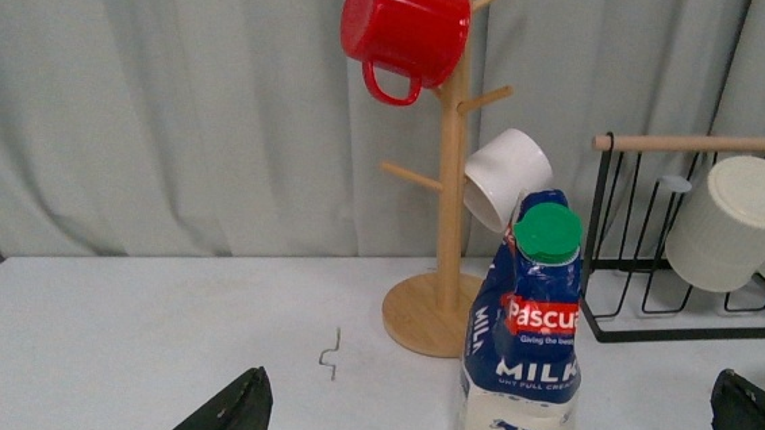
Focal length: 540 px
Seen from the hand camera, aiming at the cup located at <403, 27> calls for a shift up.
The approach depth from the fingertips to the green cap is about 15cm.
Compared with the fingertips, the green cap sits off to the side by 5cm to the right.
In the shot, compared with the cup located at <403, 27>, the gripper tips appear lower.
